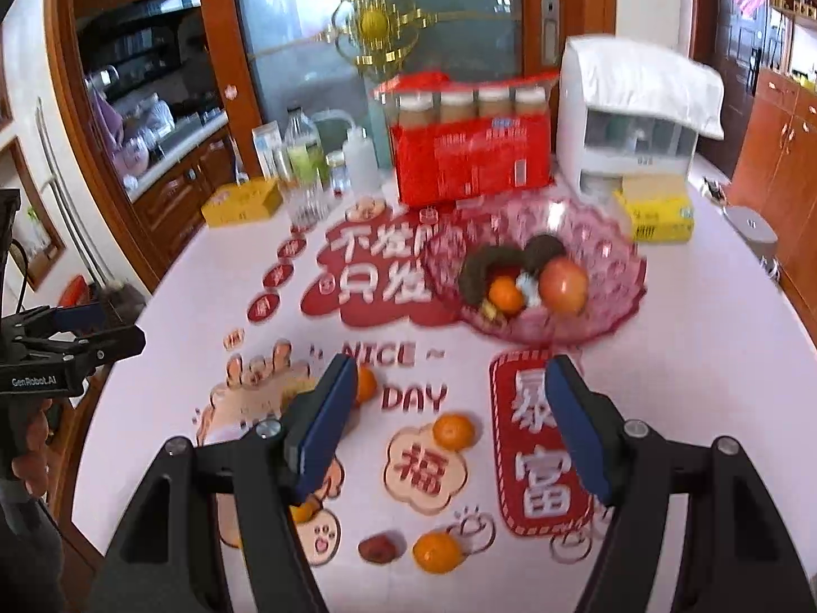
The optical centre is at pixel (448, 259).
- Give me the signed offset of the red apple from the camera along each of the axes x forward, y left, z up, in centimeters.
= (37.1, -12.6, -1.7)
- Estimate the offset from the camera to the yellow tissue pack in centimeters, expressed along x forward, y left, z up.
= (46.8, -32.0, 8.8)
